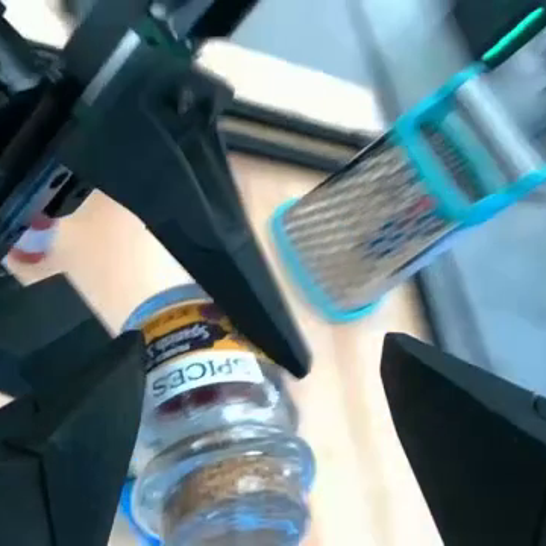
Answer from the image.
The small jar at (223, 457) is positioned to the gripper's left.
In the gripper's frame, the small jar at (223, 457) sits relative to its pointing line, up or down, at 1.0 cm down.
